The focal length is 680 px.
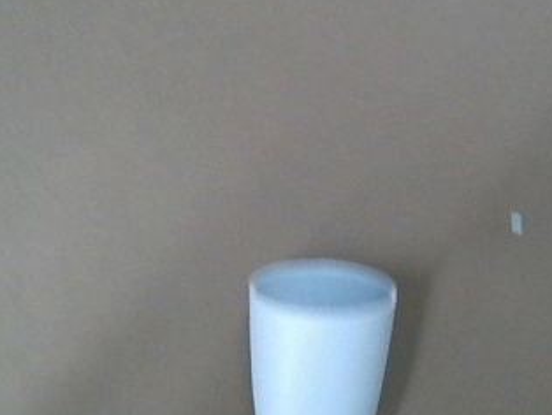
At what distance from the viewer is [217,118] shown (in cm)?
39.7

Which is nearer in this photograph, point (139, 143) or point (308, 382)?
point (308, 382)

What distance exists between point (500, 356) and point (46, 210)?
0.283m

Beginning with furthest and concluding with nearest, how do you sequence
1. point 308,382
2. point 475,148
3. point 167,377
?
point 167,377 > point 475,148 > point 308,382

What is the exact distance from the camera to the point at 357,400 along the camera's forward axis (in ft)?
1.192

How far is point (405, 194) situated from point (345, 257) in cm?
5.1

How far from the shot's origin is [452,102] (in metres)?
0.386

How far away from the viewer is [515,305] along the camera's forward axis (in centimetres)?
39.7

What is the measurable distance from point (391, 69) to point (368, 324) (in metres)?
0.146

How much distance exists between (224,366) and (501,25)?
10.17 inches

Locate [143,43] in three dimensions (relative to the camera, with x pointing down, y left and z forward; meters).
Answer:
(-0.094, 0.075, 0.395)

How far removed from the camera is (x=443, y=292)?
0.399 m

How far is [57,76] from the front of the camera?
0.401 meters

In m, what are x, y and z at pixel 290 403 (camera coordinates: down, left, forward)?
(0.104, -0.008, 0.363)

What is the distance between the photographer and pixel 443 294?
399 mm

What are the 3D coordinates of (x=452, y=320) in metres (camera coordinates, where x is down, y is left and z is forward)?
(0.068, -0.106, 0.401)

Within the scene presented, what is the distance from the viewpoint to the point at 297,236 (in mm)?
402

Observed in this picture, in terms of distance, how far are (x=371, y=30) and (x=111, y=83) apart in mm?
152

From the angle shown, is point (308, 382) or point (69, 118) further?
point (69, 118)

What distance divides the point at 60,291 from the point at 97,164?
7.9cm

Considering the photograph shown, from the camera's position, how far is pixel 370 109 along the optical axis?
39.0cm

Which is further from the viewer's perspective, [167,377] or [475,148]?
[167,377]

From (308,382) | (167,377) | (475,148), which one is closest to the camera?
(308,382)
